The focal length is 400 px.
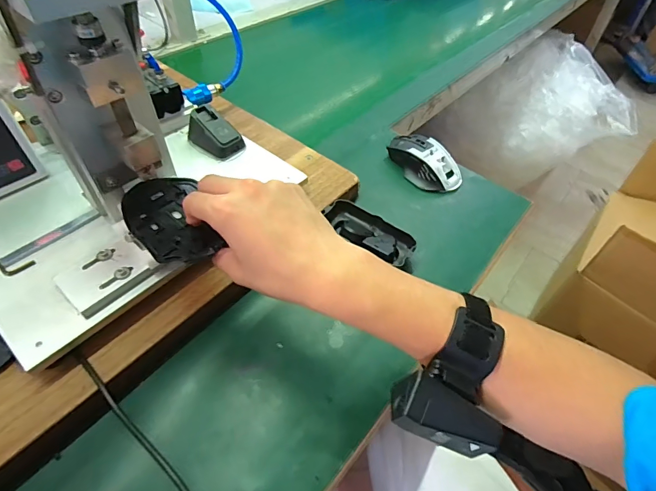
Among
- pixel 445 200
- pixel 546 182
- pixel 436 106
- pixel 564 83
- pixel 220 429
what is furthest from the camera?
pixel 546 182

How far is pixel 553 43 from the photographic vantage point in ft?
3.82

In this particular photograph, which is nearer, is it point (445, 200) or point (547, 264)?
point (445, 200)

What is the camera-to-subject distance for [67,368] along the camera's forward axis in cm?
35.6

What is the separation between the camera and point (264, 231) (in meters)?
0.29

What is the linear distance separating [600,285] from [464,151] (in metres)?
0.58

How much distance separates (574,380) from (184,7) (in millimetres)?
860

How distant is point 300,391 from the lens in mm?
375

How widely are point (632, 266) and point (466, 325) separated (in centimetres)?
70.6

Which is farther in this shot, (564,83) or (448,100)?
(564,83)

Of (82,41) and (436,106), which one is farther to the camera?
(436,106)

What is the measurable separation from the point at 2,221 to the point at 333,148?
1.309ft

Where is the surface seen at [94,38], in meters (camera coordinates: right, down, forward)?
(-0.154, -0.138, 0.266)

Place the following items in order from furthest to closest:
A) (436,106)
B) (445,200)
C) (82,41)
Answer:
(436,106) > (445,200) > (82,41)

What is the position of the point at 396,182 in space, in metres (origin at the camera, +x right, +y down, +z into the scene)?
(0.096, -0.089, 0.545)

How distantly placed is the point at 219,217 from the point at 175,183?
130mm

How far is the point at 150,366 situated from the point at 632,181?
120.9 centimetres

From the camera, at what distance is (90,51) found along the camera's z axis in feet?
0.89

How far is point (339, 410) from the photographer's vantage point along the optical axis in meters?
0.37

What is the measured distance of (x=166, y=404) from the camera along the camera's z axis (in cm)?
35.8

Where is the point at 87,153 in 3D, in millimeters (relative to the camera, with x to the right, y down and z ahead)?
(-195, -77, 338)

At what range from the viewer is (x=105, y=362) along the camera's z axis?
0.36m

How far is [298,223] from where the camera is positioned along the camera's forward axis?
294mm
